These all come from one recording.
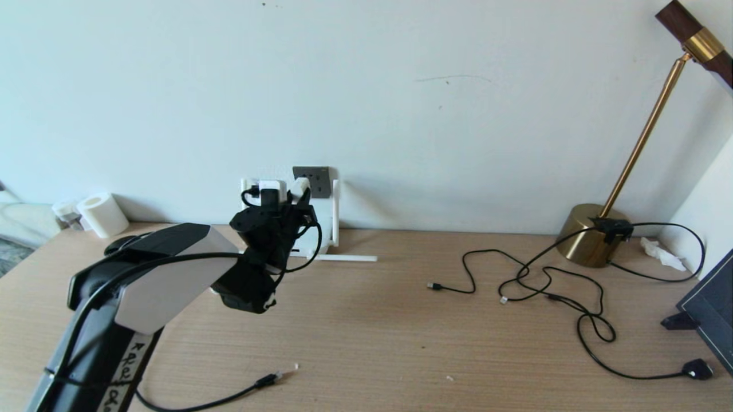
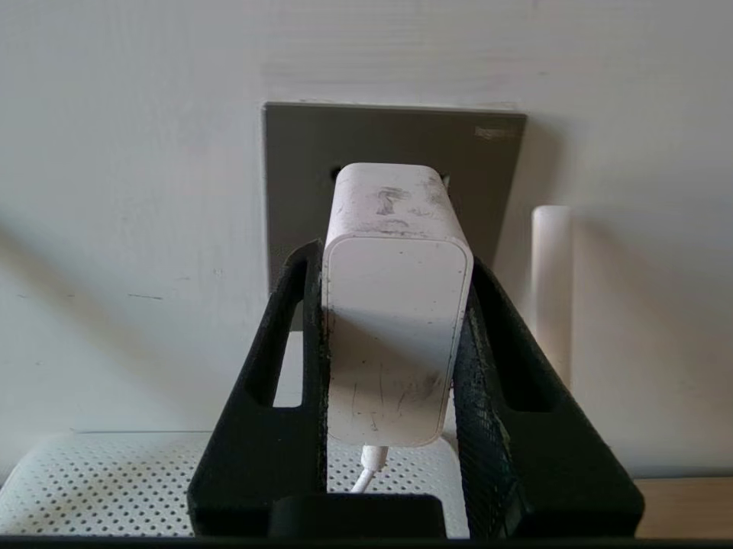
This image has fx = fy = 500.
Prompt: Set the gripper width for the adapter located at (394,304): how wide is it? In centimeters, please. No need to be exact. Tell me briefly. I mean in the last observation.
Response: A grasp on the adapter located at (394,304) requires a jaw opening of about 3 cm.

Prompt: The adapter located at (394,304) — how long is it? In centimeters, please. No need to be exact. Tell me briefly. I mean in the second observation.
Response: The physical length of the adapter located at (394,304) comes to roughly 7 cm.

